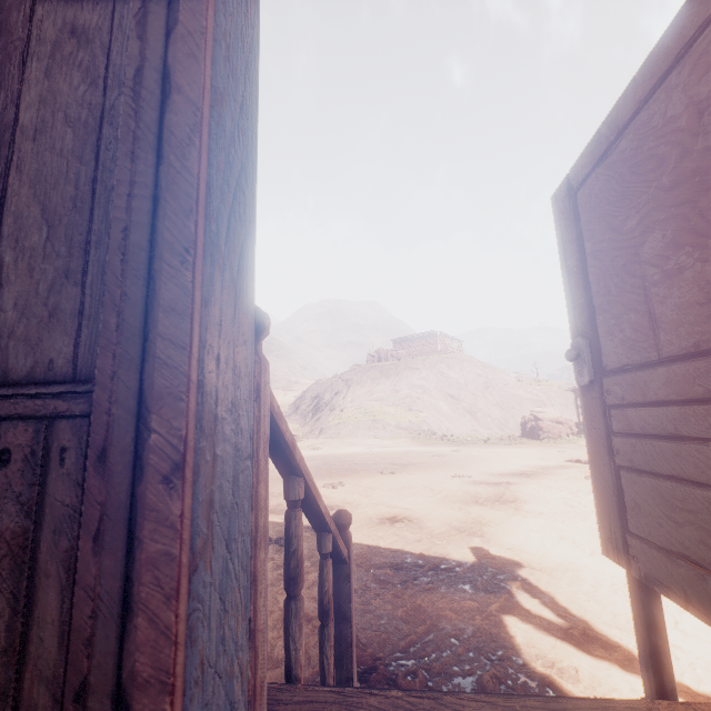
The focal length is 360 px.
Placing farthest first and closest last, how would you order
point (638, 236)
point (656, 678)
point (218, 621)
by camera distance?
point (656, 678), point (638, 236), point (218, 621)

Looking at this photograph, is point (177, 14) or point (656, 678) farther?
point (656, 678)

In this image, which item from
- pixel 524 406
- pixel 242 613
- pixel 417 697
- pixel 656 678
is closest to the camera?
pixel 242 613

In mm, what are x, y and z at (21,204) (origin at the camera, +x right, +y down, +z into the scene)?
(-658, -297, 701)

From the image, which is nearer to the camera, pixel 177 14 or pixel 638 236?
pixel 177 14

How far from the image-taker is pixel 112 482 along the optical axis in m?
0.49

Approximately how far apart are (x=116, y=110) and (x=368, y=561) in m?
4.83

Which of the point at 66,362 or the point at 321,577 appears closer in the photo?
the point at 66,362

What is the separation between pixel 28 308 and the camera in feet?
2.16

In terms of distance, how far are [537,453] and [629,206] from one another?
16253mm

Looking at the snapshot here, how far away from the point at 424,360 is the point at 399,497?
3046cm

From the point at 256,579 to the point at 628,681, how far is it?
3002mm

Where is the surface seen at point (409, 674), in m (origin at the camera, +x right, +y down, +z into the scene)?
(0.37, 2.18, 2.43)

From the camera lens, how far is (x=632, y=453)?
167 centimetres

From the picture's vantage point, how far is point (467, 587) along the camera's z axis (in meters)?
3.67

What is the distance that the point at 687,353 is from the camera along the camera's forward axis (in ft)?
4.36

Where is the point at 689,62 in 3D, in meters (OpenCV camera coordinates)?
(1.18, -1.03, 1.25)

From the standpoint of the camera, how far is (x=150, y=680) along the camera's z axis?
0.45m

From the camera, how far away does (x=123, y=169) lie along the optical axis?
58 centimetres

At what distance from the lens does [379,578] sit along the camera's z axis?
12.9ft

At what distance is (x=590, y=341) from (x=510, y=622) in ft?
8.35

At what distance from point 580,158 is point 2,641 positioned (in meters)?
2.75

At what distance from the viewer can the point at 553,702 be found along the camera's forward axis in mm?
919
